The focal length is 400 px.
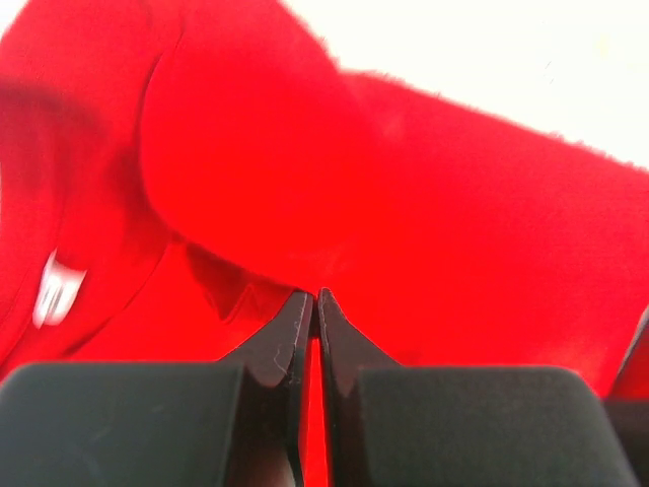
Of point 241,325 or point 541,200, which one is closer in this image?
point 241,325

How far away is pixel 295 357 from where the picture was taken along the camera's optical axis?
0.270 ft

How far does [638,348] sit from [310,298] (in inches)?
20.55

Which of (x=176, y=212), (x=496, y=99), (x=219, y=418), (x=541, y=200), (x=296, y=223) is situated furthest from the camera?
(x=541, y=200)

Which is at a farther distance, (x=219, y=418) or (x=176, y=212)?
(x=176, y=212)

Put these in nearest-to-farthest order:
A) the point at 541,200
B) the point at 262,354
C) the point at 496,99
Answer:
the point at 262,354 < the point at 496,99 < the point at 541,200

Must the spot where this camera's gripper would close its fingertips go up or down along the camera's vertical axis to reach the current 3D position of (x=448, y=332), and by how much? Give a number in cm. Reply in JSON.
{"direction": "down", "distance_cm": 5.3}

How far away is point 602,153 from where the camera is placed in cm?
33.9

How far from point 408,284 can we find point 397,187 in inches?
3.08

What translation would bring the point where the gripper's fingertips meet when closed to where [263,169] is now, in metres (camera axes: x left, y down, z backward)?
(0.029, -0.062, -0.076)

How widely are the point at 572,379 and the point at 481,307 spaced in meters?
0.330

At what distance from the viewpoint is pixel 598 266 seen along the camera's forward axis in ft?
1.255

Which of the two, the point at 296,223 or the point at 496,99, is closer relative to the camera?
the point at 296,223

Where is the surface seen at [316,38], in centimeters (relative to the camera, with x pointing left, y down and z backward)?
(0.0, -11.3, -21.4)

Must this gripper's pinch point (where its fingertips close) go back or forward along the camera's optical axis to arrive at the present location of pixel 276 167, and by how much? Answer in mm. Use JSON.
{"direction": "forward", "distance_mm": 78}

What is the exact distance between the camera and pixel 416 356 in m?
0.330

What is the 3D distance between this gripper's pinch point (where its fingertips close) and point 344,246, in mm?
119

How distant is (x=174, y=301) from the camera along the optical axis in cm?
23.8

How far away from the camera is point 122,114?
19.0 cm

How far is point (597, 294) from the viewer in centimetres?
39.9

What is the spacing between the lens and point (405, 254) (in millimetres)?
290

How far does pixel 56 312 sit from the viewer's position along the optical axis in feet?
0.670

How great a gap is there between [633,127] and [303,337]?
15.58 inches

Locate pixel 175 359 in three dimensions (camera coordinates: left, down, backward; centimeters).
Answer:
(8.7, 6.9, -24.4)

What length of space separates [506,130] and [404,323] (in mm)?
163

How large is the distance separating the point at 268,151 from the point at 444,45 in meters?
0.135

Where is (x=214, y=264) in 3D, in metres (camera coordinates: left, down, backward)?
(0.061, 0.010, -0.239)
